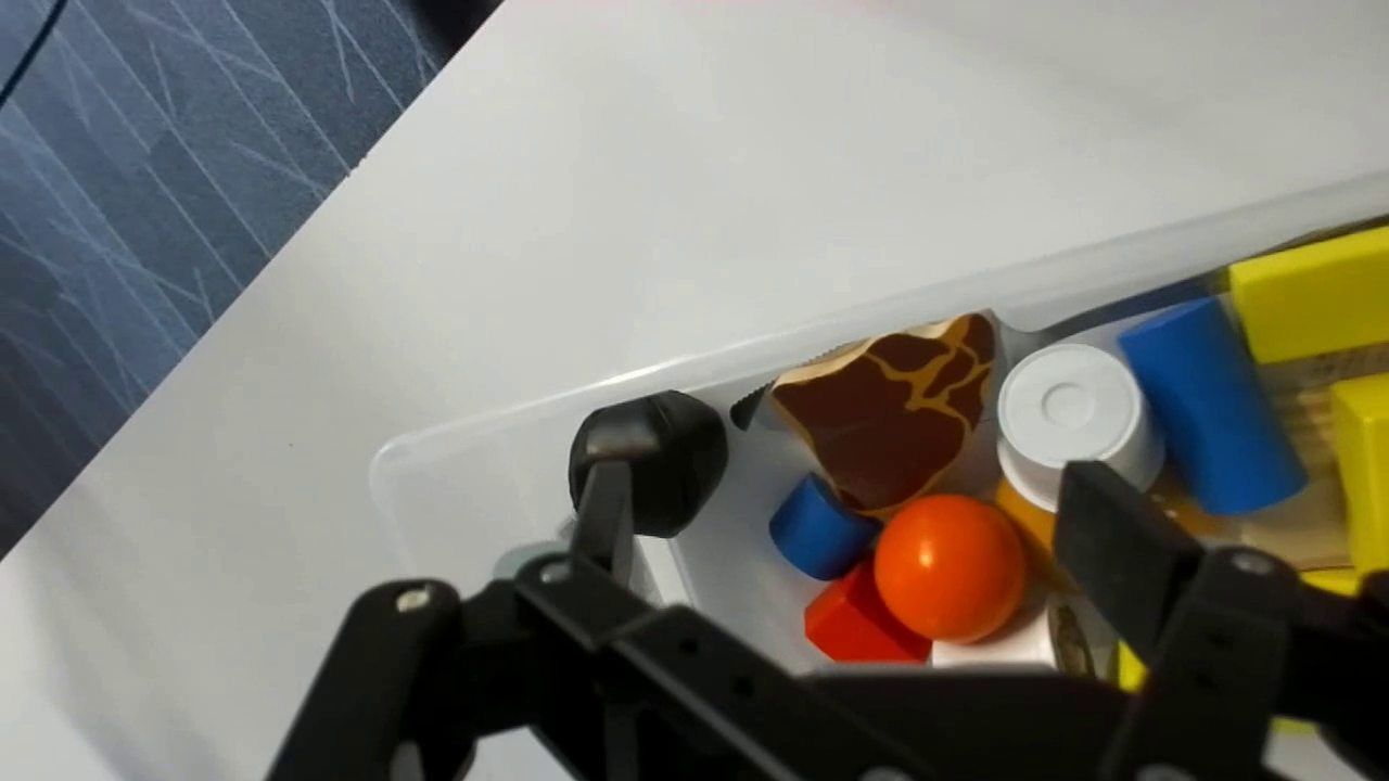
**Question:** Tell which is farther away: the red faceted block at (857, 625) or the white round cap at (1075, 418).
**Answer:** the red faceted block

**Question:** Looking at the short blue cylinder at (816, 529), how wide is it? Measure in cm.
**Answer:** approx. 3.5 cm

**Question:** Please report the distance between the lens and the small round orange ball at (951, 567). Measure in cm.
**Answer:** approx. 26.2 cm

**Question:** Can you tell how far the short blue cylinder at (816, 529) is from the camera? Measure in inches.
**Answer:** approx. 11.9 in

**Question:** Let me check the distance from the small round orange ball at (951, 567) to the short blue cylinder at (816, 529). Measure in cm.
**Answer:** approx. 5.5 cm

